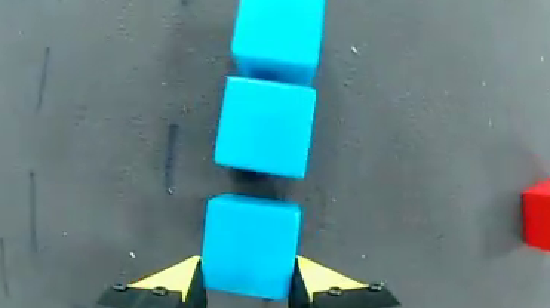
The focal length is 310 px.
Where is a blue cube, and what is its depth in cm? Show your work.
Position in the image: (251, 233)
Endpoints: (204, 241), (296, 252)
Size in the image = √((296 − 204)² + (252 − 241)²) = 93 px
True size ≈ 3.1 cm
Distance from the camera = focal length × true size ÷ size in the image = 310 × 3.1 ÷ 93 = 10.3 cm
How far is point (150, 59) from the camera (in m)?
0.138
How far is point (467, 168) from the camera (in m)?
0.119
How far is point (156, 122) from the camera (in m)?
0.136
